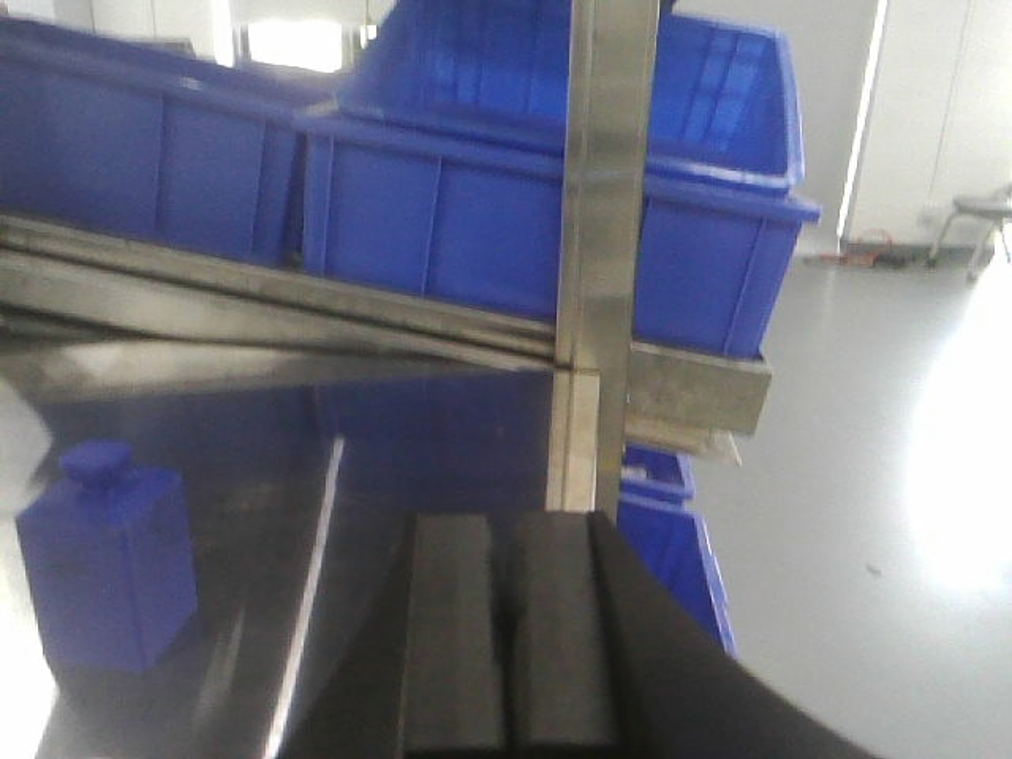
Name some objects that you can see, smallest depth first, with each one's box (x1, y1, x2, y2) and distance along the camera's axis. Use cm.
- blue cube with knob: [17, 441, 198, 672]; 29.5 cm
- blue plastic bin: [300, 114, 818, 357]; 71.6 cm
- blue plastic bin: [0, 19, 321, 266]; 77.0 cm
- blue plastic bin: [338, 0, 803, 194]; 94.5 cm
- blue plastic bin: [618, 495, 735, 655]; 120.5 cm

